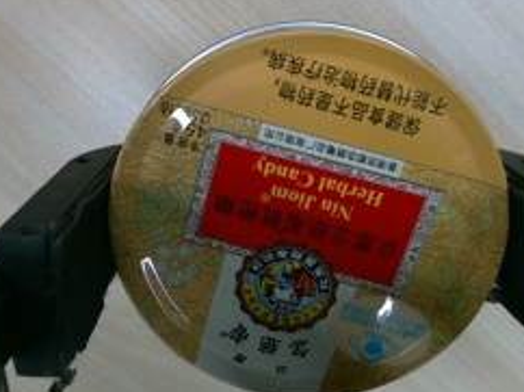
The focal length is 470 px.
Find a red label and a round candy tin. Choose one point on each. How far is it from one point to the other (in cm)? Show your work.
Red label: at (280, 200), depth ~ 6.9 cm
Round candy tin: at (310, 187), depth ~ 6.8 cm
Difference across the image ~ 0.5 cm
Depth difference = 6.9 - 6.8 = 0.1 cm
Straight-line distance = sqrt(difference across the image**2 + depth difference**2) = sqrt(0.5**2 + 0.1**2) = 0.5 cm
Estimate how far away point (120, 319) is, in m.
0.158
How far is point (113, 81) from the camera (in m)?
0.141
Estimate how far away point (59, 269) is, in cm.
6.2
